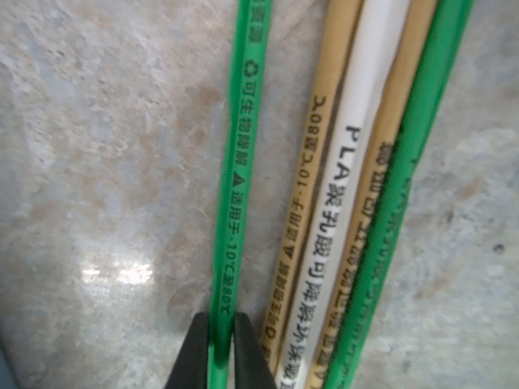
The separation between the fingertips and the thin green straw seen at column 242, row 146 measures 6.1 centimeters.
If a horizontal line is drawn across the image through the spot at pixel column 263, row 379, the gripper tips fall above it.
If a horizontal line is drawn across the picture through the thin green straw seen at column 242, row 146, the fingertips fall below it.
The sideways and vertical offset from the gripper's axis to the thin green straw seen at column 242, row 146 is 0.2 centimeters to the right and 6.0 centimeters up.
